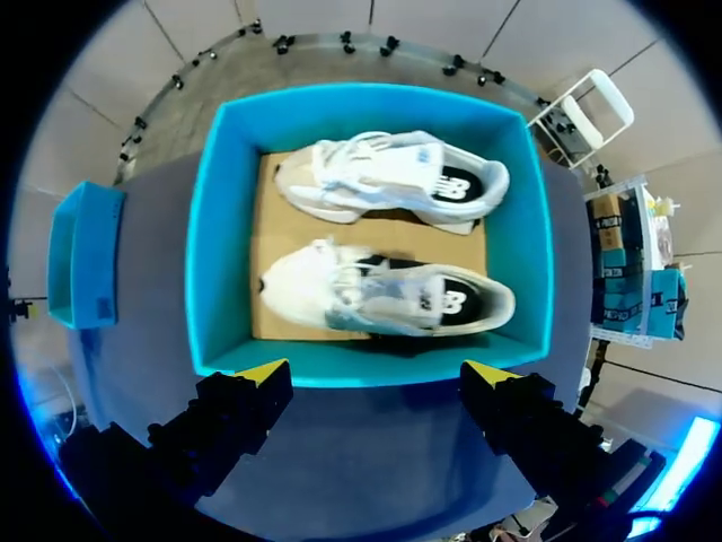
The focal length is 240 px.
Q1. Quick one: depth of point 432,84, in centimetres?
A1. About 117.3 cm

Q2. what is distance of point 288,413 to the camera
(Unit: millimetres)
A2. About 314 mm

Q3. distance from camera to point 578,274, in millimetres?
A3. About 366 mm

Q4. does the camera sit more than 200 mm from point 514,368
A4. Yep

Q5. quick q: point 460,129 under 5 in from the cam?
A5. Nope

